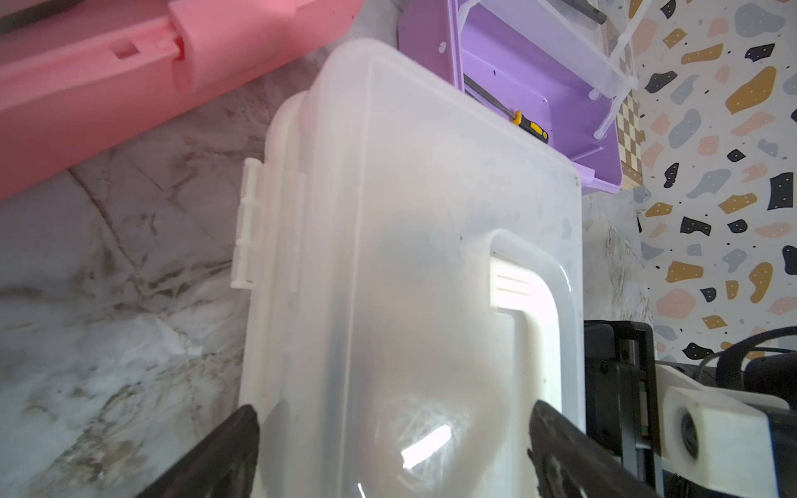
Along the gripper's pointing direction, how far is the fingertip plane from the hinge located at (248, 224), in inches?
1.5 inches

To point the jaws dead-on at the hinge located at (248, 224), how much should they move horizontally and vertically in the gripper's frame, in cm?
5.5 centimeters to the left, then 5.1 centimeters up

